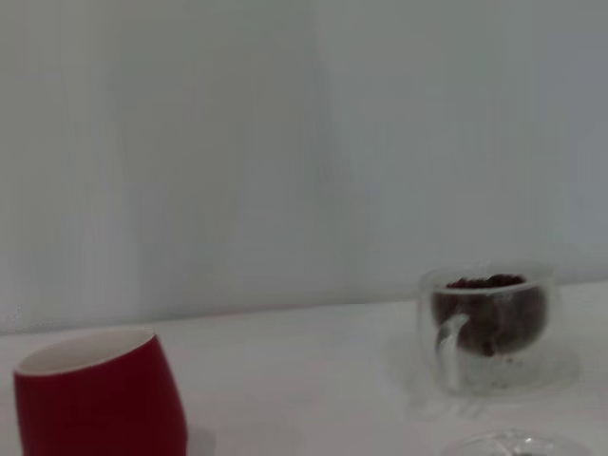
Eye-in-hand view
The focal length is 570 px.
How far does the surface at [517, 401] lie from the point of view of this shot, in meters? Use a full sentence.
From the viewpoint of this photo, the surface at [517, 401] is 0.366 m away.
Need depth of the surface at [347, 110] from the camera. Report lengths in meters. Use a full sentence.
Seen from the camera, the surface at [347, 110] lies at a depth of 0.610 m.
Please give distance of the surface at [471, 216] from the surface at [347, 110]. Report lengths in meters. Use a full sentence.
The direct distance between the surface at [471, 216] and the surface at [347, 110] works out to 0.173 m.
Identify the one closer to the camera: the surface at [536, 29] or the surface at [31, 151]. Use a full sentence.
Of the surface at [536, 29] and the surface at [31, 151], the camera is closer to the surface at [536, 29].
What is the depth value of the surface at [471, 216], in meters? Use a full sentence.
From the lens, the surface at [471, 216] is about 0.612 m away.
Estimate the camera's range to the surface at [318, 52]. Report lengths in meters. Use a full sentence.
Along the camera's viewing axis, the surface at [318, 52] is 0.601 m out.
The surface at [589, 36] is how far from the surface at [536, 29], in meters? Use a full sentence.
The estimated distance from the surface at [589, 36] to the surface at [536, 29] is 0.049 m.
